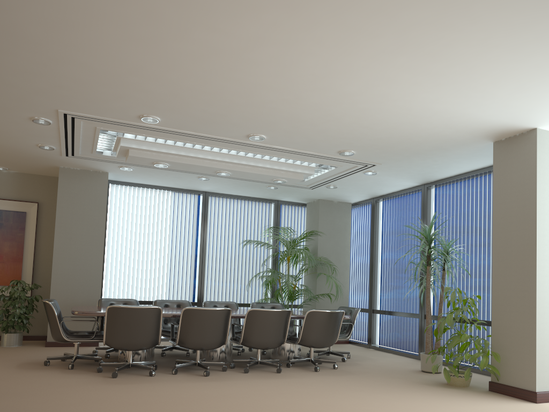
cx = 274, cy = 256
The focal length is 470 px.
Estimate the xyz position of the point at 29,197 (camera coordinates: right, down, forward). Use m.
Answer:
(-4.49, -1.09, 8.67)

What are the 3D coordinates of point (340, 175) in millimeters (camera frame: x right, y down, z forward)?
(1089, -1336, 7836)

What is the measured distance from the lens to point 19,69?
4.36 meters

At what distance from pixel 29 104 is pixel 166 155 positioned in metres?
1.88

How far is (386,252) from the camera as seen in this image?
9380 mm

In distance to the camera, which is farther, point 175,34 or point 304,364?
point 304,364

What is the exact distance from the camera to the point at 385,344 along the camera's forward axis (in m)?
9.24

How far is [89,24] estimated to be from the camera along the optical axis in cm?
355

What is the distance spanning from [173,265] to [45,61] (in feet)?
18.5

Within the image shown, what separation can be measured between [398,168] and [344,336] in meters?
2.77

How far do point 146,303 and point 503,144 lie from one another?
667cm

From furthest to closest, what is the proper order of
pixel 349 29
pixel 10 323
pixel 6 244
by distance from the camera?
pixel 6 244 > pixel 10 323 > pixel 349 29

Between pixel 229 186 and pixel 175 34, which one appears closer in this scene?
pixel 175 34

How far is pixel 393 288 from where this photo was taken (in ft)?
29.9

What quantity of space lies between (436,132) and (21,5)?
4.36 metres

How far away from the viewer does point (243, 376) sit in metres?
5.97

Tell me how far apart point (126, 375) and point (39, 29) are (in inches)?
150

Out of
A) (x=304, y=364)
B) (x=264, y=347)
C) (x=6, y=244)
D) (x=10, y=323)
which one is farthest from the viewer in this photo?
(x=6, y=244)

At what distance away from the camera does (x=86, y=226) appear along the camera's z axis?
26.8ft

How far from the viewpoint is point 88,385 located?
5.10 metres

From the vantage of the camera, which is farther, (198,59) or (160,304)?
(160,304)

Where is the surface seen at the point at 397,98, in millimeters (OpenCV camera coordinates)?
(1214, -1557, 4665)

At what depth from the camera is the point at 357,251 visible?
10358mm
